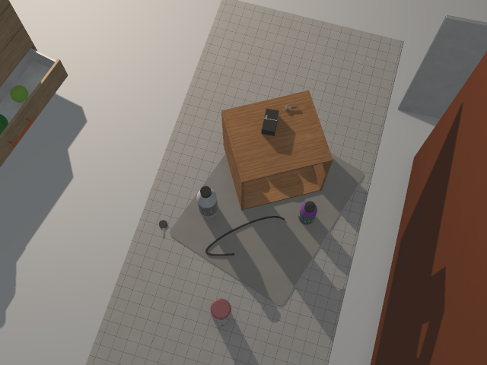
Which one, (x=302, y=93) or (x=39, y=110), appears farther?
(x=39, y=110)

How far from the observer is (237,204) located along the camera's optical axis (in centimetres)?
176.6

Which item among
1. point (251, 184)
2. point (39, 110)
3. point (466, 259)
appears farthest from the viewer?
point (39, 110)

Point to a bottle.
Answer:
(207, 201)

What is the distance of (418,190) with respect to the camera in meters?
2.41

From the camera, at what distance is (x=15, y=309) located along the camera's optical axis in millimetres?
2475

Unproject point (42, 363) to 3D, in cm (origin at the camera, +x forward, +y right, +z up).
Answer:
(240.0, -80.5, -72.3)

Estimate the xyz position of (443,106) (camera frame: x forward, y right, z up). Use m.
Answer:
(2.688, 0.895, 0.343)

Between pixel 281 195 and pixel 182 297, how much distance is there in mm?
412

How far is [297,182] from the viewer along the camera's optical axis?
1784 millimetres

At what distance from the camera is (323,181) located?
170.6 centimetres

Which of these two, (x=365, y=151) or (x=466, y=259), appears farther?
(x=365, y=151)

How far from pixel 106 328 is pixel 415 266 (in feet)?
3.53

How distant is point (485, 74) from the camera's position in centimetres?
185.9

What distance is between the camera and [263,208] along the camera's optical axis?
1762 mm

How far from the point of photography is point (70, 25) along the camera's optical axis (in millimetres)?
2967

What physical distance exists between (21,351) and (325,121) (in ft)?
5.06

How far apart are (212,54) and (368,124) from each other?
0.55 meters
